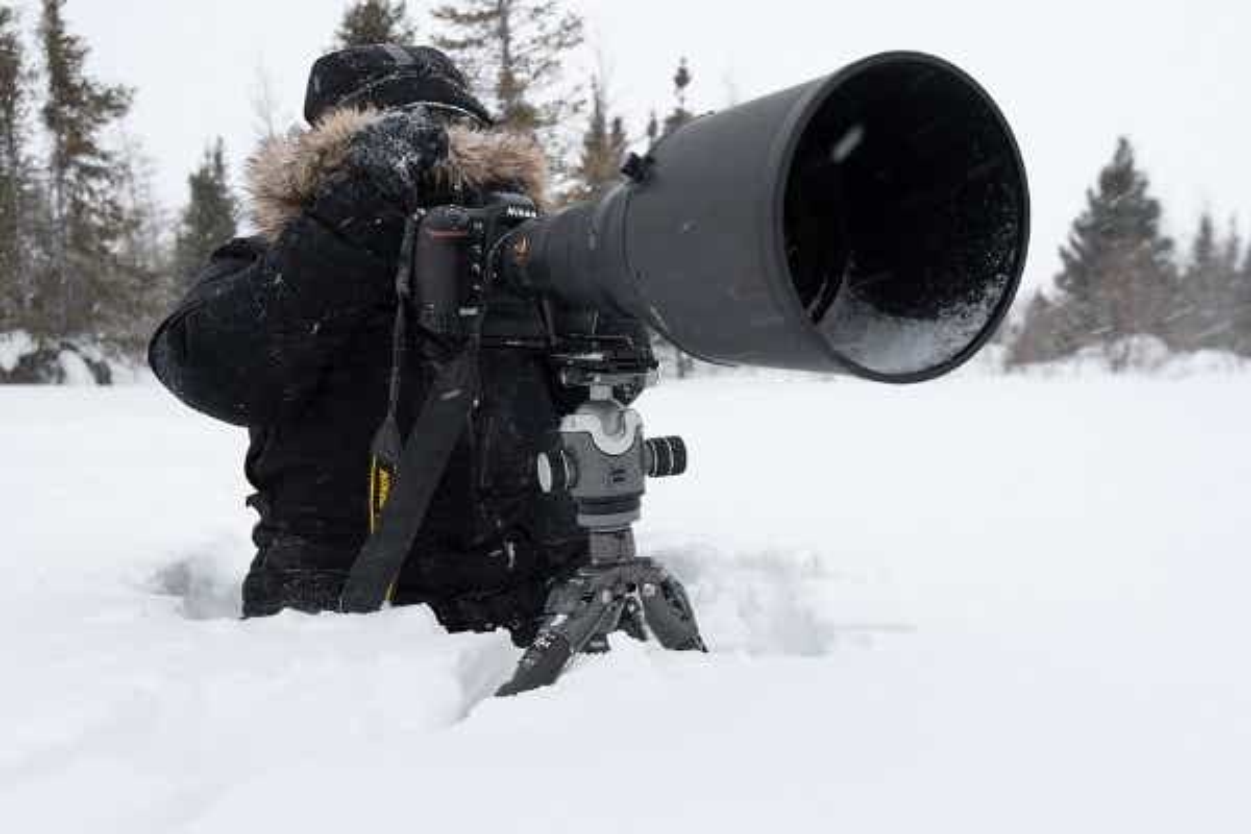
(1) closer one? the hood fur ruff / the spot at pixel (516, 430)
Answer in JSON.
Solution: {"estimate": "hood fur ruff"}
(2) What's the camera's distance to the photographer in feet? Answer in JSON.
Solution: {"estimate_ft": 5.2}
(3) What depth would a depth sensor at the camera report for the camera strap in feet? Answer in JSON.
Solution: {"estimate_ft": 4.7}
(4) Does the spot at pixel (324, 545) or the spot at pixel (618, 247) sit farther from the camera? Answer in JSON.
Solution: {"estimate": "spot at pixel (324, 545)"}
